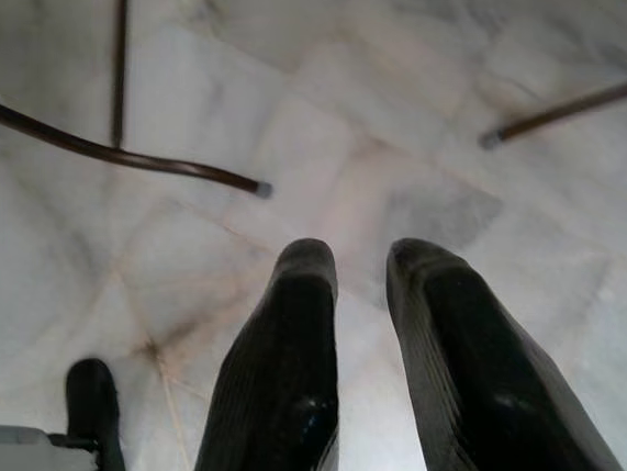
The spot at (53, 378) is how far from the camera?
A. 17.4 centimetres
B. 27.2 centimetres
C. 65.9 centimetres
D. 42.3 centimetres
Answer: C. 65.9 centimetres
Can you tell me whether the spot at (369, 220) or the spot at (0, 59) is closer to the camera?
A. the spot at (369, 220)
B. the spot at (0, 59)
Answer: A. the spot at (369, 220)
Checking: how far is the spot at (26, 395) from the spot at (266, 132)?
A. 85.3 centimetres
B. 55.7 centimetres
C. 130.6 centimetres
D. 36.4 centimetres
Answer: B. 55.7 centimetres
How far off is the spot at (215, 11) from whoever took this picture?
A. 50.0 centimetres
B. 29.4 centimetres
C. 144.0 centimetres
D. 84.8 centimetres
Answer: D. 84.8 centimetres
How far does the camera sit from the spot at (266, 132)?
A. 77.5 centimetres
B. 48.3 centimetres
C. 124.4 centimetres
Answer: A. 77.5 centimetres
